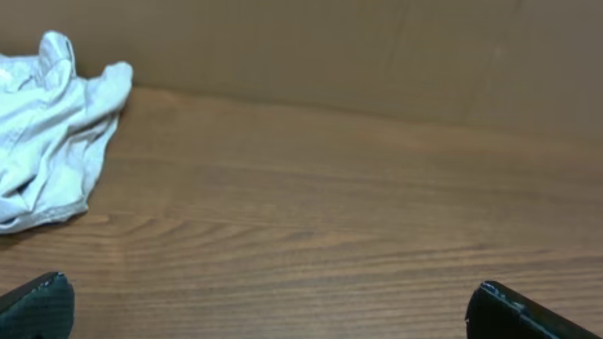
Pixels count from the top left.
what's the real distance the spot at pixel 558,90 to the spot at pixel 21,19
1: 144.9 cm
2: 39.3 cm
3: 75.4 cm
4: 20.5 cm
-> 3
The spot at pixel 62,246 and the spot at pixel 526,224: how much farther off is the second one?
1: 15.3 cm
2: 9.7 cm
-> 1
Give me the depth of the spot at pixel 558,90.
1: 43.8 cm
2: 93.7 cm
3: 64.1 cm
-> 3
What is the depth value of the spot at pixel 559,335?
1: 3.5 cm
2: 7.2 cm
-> 2
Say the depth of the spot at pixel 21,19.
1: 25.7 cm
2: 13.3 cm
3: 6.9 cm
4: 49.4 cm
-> 4
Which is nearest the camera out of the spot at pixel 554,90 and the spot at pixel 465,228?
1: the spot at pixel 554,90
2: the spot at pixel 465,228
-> 2
